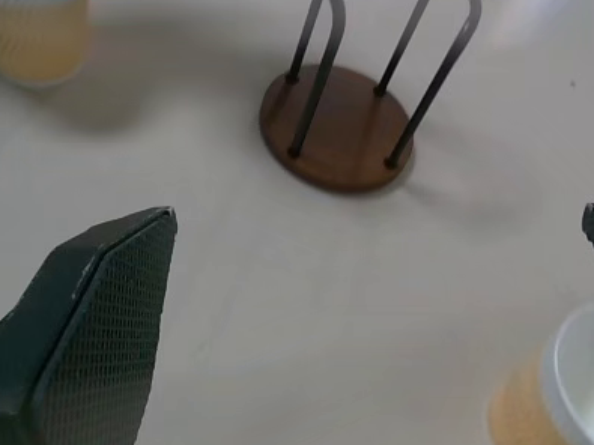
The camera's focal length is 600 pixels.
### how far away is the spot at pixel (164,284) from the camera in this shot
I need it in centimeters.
About 10.0 cm.

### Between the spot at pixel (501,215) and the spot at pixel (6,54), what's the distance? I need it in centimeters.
About 31.8 cm apart.

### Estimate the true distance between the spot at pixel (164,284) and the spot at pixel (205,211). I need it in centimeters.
24.3 cm

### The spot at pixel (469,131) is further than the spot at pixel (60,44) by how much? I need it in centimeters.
I'd say 10.1 cm.

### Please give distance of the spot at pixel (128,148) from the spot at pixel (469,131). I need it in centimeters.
They're about 24.0 cm apart.

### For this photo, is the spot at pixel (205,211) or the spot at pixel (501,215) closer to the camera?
The spot at pixel (205,211) is closer.

